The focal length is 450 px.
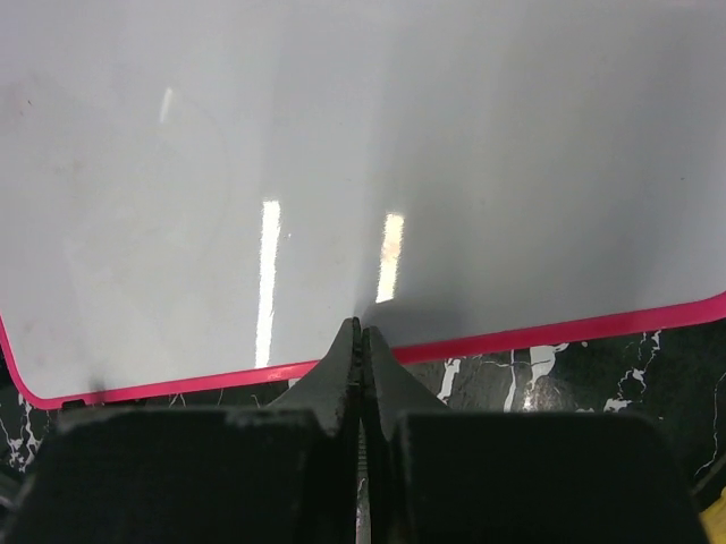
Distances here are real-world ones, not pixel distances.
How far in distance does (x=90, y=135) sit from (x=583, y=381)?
0.862 feet

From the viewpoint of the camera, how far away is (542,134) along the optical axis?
0.406 feet

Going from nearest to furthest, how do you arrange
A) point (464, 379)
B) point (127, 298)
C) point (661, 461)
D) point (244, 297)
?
point (661, 461) → point (244, 297) → point (127, 298) → point (464, 379)

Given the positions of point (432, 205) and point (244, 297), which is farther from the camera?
point (244, 297)

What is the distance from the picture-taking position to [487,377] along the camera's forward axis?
250 millimetres

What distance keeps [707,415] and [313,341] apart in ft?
0.64

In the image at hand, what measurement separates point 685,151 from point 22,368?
312mm

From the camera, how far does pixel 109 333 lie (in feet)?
0.68

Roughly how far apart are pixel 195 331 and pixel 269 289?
4.3 centimetres

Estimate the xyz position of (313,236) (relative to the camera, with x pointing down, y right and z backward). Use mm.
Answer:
(-14, -19, -156)

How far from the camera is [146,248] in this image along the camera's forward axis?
0.19 metres

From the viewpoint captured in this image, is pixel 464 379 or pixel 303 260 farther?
pixel 464 379

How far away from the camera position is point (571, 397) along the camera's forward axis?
0.769 feet

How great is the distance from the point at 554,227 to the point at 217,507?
0.12m

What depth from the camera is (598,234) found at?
0.12m

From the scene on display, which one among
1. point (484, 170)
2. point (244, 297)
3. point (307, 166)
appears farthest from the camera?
point (244, 297)

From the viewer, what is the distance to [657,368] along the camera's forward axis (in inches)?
8.55

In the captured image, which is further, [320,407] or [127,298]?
[127,298]

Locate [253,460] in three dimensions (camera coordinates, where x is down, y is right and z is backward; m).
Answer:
(0.014, -0.008, -0.033)

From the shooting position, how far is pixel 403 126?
0.14 meters

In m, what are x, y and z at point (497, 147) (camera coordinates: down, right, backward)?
(-0.037, 0.038, -0.129)

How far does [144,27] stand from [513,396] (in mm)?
243

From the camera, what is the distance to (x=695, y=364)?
0.690 ft
